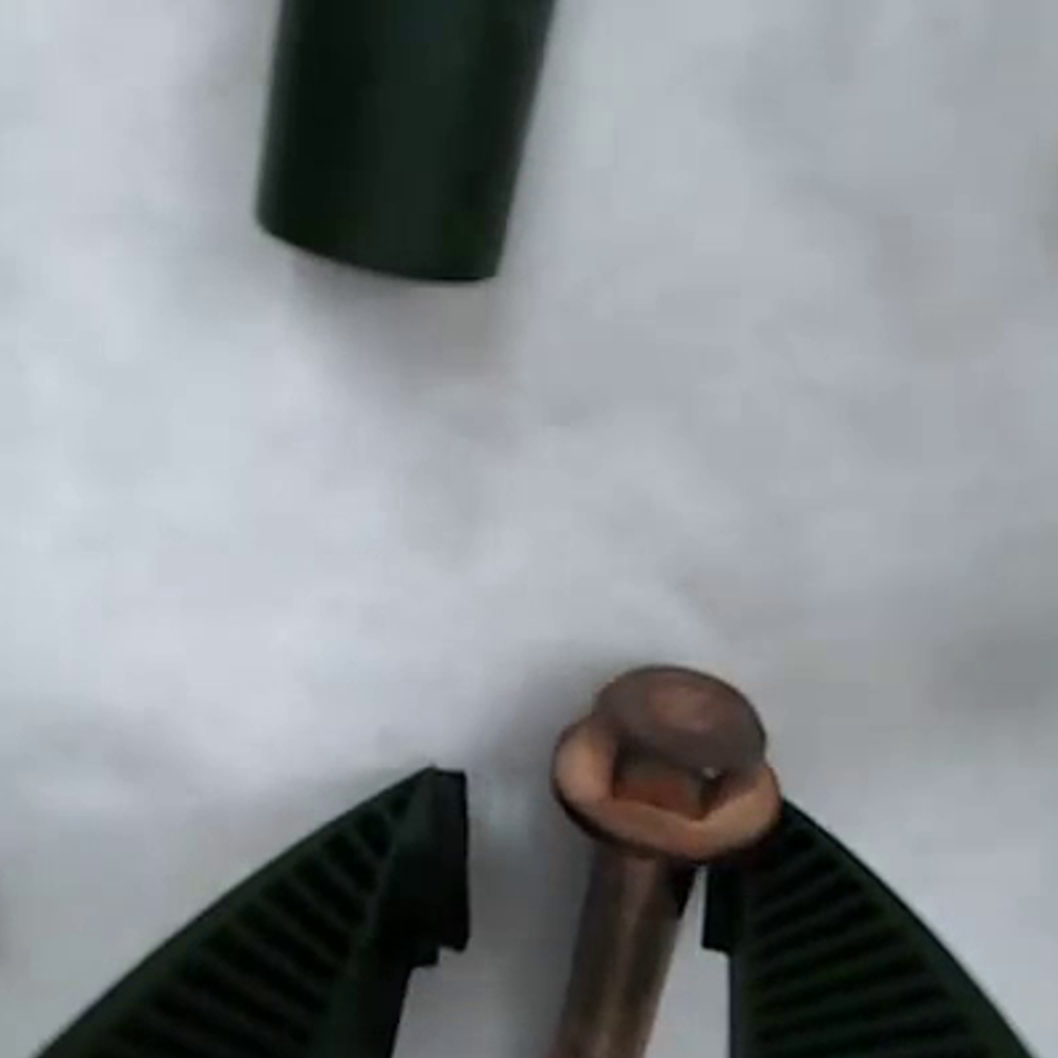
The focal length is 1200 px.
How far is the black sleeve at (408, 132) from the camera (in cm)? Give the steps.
Physical size ≈ 1.7 cm
Endpoints: (268, 117), (522, 145)
Size in pixels = √((522 − 268)² + (145 − 117)²) = 256 px
Depth = focal length × physical size / size in pixels = 1200 × 1.7 / 256 = 8.0 cm
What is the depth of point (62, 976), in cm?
13.0
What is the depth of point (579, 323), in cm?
10.0
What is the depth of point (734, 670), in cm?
11.6
